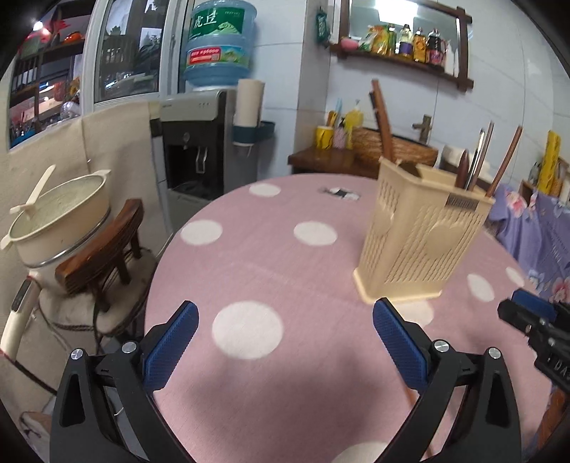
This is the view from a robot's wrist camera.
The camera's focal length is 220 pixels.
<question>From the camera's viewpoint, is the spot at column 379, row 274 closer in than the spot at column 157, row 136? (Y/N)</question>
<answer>Y</answer>
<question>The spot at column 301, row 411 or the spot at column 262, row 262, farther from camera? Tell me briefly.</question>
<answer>the spot at column 262, row 262</answer>
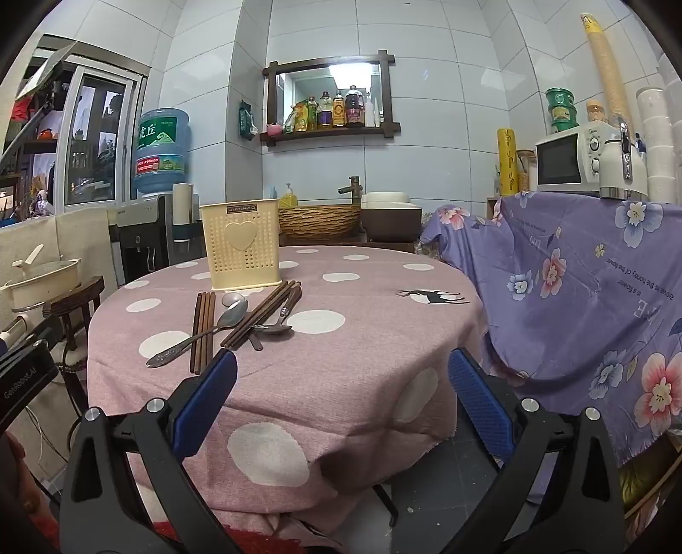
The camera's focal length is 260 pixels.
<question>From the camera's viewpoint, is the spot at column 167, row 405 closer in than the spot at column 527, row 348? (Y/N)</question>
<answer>Y</answer>
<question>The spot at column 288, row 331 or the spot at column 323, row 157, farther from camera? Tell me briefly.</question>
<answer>the spot at column 323, row 157</answer>
